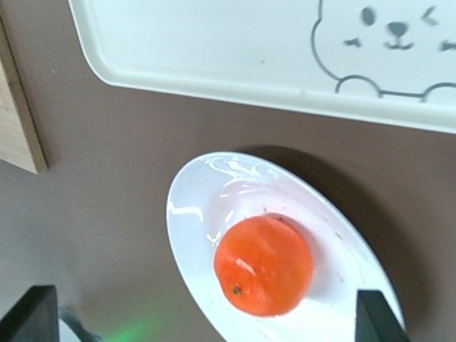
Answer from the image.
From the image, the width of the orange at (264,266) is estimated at 7.4cm.
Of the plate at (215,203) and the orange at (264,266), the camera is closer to the orange.
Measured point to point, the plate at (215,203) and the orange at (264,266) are 8.5cm apart.
